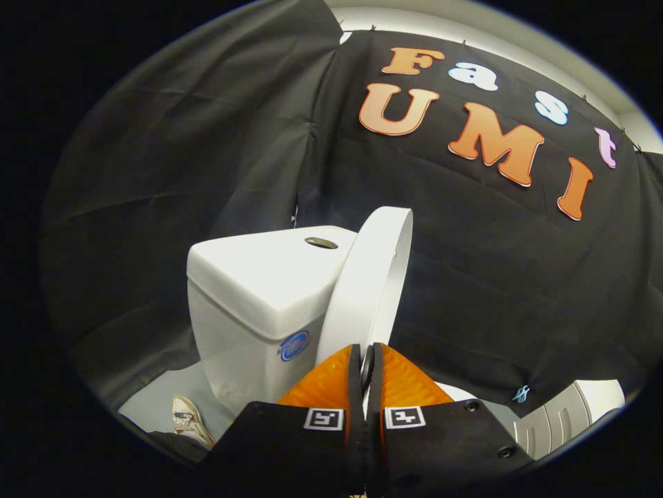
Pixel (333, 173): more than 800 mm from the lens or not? yes
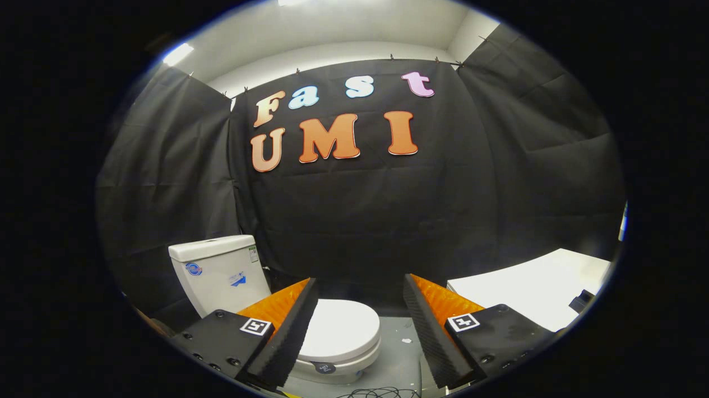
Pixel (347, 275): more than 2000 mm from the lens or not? no
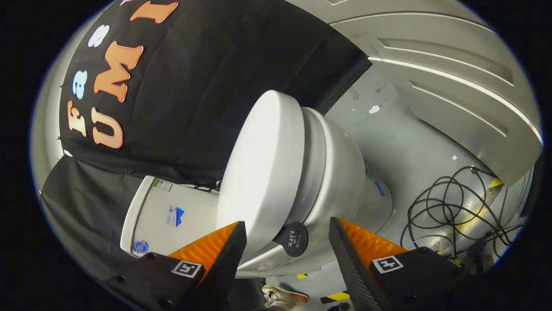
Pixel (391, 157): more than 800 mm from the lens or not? no
